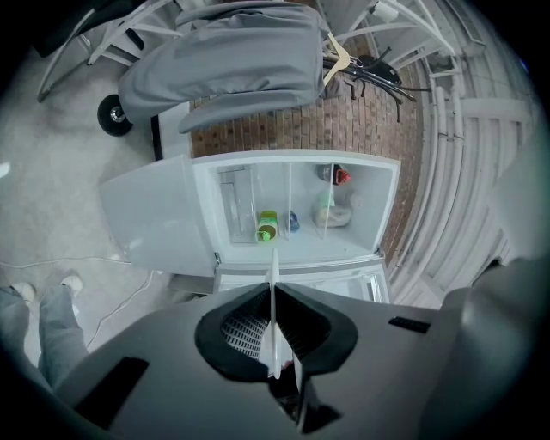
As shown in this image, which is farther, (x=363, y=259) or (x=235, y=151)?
(x=235, y=151)

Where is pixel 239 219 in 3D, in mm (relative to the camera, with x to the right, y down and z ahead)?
(-162, -1, 609)

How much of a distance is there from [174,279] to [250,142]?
1281mm

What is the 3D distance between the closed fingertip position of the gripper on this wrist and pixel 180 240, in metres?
0.495

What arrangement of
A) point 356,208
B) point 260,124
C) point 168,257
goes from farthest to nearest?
point 260,124 → point 356,208 → point 168,257

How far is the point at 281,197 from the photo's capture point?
88.3cm

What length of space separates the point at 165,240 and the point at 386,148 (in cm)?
159.8

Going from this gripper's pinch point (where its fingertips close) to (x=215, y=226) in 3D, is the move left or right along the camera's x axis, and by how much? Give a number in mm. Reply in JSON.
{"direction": "left", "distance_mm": 242}

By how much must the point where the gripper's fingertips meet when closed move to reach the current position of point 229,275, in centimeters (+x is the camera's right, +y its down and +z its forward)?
(-19.2, 17.8, 38.9)

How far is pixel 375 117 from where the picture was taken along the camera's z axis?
0.708 meters

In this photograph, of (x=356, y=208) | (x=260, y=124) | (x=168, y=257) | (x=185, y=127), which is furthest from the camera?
(x=260, y=124)

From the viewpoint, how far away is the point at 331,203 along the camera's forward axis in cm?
61.1

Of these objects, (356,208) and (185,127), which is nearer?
(185,127)

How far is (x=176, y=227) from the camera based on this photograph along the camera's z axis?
1.363 ft

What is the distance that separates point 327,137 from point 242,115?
67.5 cm

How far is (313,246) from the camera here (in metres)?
0.649

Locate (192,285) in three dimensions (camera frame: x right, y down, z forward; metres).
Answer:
(-0.662, 0.540, 0.892)

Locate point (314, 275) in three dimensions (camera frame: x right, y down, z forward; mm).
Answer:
(165, 226, 488)

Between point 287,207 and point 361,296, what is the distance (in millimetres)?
684

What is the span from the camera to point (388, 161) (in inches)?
15.11

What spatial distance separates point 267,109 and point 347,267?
0.725 m

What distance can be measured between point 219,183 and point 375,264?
791 mm

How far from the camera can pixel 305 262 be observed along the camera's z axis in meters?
0.537

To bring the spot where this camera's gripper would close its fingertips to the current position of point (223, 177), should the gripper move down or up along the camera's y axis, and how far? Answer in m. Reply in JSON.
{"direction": "up", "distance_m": 0.234}

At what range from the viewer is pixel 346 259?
53.0 centimetres

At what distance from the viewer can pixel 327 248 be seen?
62.0 cm

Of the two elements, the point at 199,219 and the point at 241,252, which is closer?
the point at 199,219
